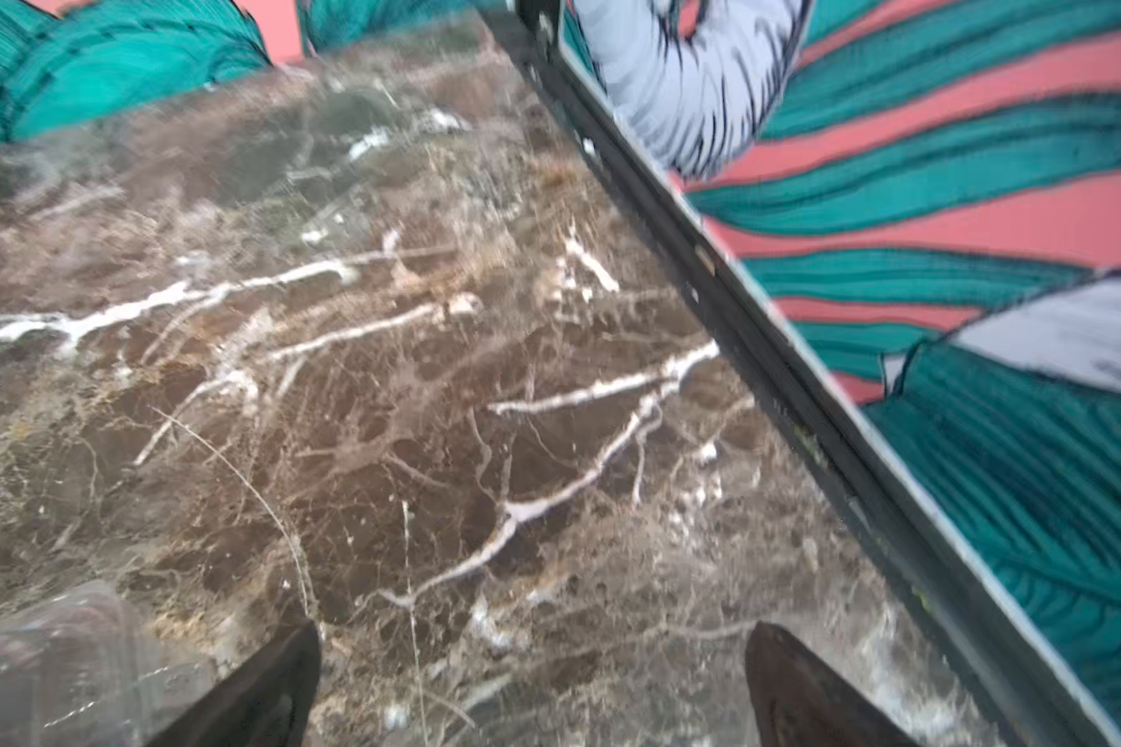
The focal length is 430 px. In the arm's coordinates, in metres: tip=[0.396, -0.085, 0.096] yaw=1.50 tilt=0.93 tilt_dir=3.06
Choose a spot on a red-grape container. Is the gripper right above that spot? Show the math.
Red-grape container: at (49, 664)
Spot straight below the gripper: (525, 641)
Offset right in the picture ≈ -0.176 m
Offset up in the picture ≈ -0.008 m
Picture right, in the arm's axes = (cos(yaw), sin(yaw)) = (cos(1.50), sin(1.50)) = (0.071, 0.997)
Picture up, in the arm's axes = (-sin(yaw), cos(yaw)) = (-0.997, 0.071)
Move = offset right · picture right + offset up · picture up = -0.176 · (0.071, 0.997) + (-0.008) · (-0.997, 0.071) = (-0.005, -0.176) m
Goal = tip + move = (0.396, -0.085) + (-0.005, -0.176) = (0.391, -0.261) m
Distance to move = √((-0.005)² + (-0.176)²) = 0.176 m
Lined up (within 0.02 m)? 0.176 ≥ 0.02, so no
